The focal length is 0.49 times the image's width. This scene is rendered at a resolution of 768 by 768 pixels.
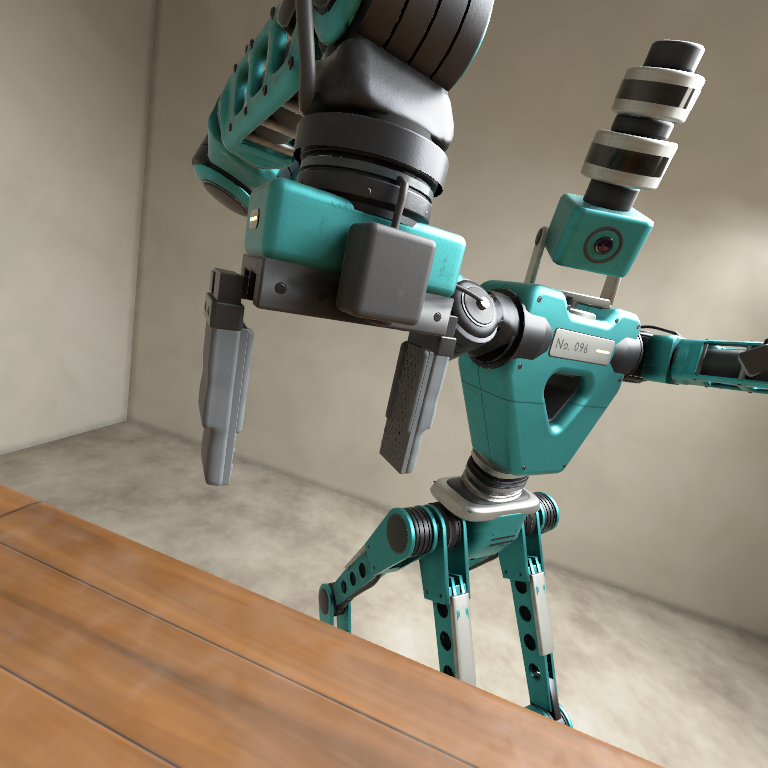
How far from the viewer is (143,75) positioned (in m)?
2.08

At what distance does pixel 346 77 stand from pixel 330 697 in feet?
1.30

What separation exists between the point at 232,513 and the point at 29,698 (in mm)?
1681

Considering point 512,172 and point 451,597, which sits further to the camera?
point 512,172

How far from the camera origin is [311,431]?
220.0 cm

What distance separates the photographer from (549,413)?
2.204ft

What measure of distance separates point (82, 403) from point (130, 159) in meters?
1.37

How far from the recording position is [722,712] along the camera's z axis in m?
1.33

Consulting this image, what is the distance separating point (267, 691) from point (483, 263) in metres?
1.80

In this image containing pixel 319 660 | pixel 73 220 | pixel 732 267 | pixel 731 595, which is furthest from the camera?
pixel 73 220

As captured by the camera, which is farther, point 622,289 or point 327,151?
point 622,289

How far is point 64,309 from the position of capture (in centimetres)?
200.5

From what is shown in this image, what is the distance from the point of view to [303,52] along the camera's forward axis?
0.482ft

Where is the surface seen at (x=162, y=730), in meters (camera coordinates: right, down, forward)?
(-0.149, 0.233, 0.264)

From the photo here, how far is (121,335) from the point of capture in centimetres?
235.4

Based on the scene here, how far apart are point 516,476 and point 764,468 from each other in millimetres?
1688

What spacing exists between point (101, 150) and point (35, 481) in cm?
163.4

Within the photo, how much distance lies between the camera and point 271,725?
0.28m

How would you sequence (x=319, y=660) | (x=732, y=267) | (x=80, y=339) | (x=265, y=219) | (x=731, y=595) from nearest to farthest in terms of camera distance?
1. (x=265, y=219)
2. (x=319, y=660)
3. (x=732, y=267)
4. (x=731, y=595)
5. (x=80, y=339)

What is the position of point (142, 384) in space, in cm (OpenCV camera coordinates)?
(-151.6, 0.3, 246.7)

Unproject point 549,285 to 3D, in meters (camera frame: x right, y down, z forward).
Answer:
(0.743, -0.442, 1.763)

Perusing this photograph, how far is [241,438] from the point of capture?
2.33m

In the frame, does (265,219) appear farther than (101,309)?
No
